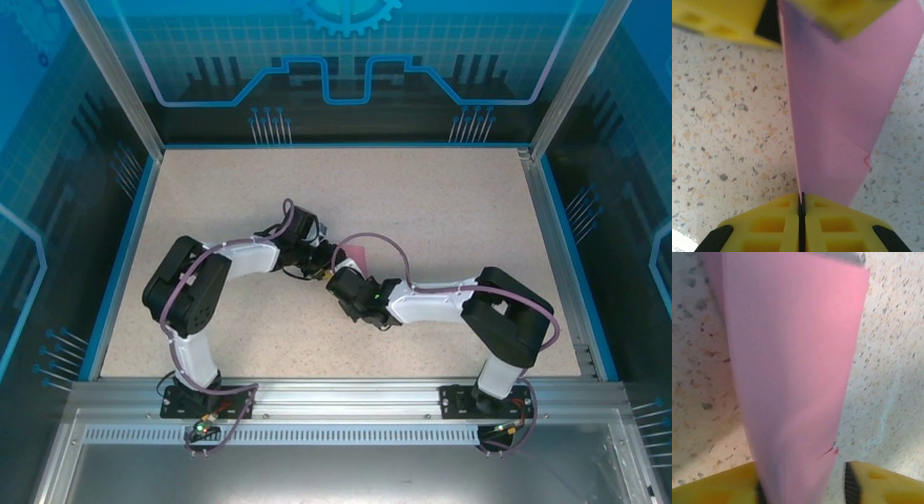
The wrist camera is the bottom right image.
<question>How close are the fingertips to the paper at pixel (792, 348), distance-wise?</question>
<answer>About 5 cm straight-line.</answer>
